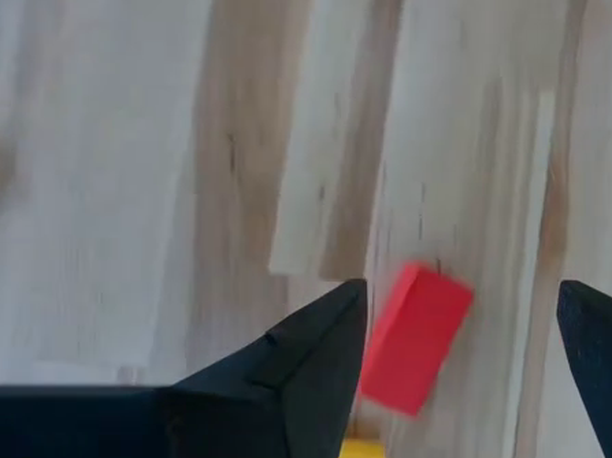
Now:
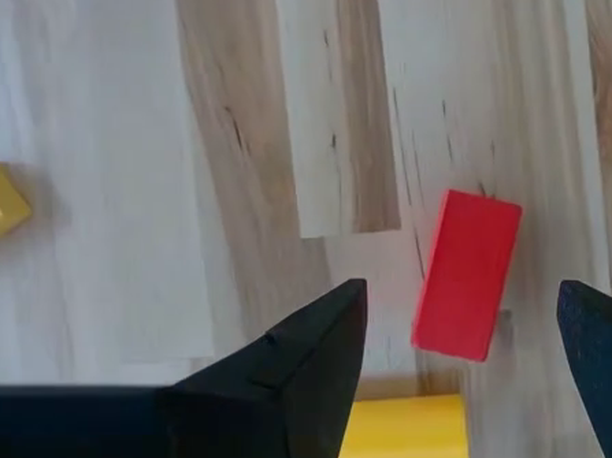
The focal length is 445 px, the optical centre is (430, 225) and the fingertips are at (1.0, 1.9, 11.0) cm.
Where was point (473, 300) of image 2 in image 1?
[418, 360]
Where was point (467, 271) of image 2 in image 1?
[419, 338]
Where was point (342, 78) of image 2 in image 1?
[343, 141]
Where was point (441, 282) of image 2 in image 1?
[394, 340]
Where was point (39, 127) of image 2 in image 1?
[20, 103]
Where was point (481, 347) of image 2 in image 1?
[416, 402]
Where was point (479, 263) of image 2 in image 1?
[431, 334]
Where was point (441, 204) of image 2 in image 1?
[406, 273]
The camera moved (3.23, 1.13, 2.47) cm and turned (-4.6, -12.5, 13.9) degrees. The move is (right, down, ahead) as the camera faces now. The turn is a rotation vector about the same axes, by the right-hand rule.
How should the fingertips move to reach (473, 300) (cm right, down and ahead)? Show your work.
Same point in image 1: (418, 360)
Lens distortion: small
With the camera's turn undone = (418, 360) rotated by (4.6, 12.5, -13.9) degrees = (543, 312)
Parallax in x = 543 - 473 = 70 px
Pixels from centre = 543 - 430 = 113 px
Depth = (focal length * move right - pixels from centre * move ahead) / parallax = (445 * 3.23 - 113 * 2.47) / 70 = (1437.35 - 279.11) / 70 = 1158.24 / 70 = 16.5 cm
Right of the camera = (x - centre x) * depth / focal length = (473 - 430) * 16.5 / 445 = 1.6 cm
Down from the camera = (y - centre y) * depth / focal length = (300 - 225) * 16.5 / 445 = 2.8 cm
From the fingertips = (right, down, depth) - fingertips = (1.6, 2.8, 16.5) - (1.0, 1.9, 11.0) = (0.6, 0.9, 5.5) cm
Between the fingers? no
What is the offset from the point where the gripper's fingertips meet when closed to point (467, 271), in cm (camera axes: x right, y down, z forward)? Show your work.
Same point in image 1: (419, 338)
Lens distortion: small
With the camera's turn undone = (419, 338) rotated by (4.6, 12.5, -13.9) degrees = (539, 291)
Parallax in x = 539 - 467 = 72 px
Pixels from centre = 539 - 430 = 109 px
Depth = (focal length * move right - pixels from centre * move ahead) / parallax = (445 * 3.23 - 109 * 2.47) / 72 = (1437.35 - 269.23) / 72 = 1168.12 / 72 = 16.2 cm
Right of the camera = (x - centre x) * depth / focal length = (467 - 430) * 16.2 / 445 = 1.3 cm
Down from the camera = (y - centre y) * depth / focal length = (271 - 225) * 16.2 / 445 = 1.7 cm
From the fingertips = (right, down, depth) - fingertips = (1.3, 1.7, 16.2) - (1.0, 1.9, 11.0) = (0.3, -0.2, 5.2) cm
Between the fingers? no
